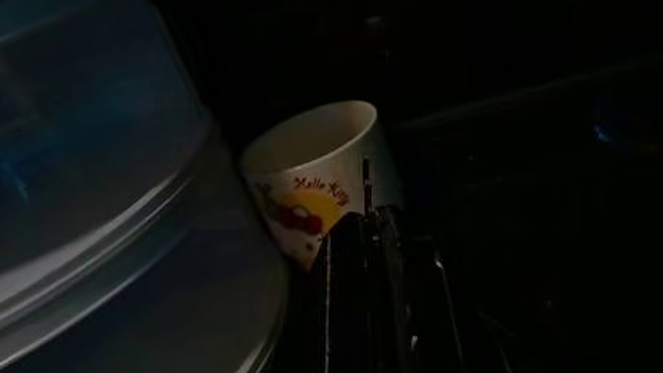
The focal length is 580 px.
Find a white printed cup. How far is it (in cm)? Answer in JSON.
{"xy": [313, 166], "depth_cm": 31.4}
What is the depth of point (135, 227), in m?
0.222
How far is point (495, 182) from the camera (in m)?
0.386
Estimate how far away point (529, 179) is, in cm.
37.7
